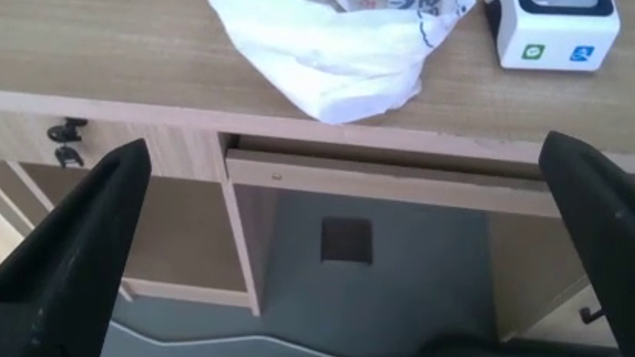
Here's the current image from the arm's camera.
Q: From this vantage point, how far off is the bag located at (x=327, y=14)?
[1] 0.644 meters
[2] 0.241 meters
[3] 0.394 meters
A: 3
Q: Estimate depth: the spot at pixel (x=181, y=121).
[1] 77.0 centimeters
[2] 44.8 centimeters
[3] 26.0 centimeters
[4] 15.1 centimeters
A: 2
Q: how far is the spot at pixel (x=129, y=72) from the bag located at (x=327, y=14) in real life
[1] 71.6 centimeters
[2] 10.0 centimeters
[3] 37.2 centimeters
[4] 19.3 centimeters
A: 4
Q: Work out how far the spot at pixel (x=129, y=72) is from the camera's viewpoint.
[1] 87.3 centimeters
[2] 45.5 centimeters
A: 2
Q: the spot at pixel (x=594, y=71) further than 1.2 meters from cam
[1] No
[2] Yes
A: 1
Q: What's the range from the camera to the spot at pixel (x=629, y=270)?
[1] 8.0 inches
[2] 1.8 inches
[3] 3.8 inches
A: 3
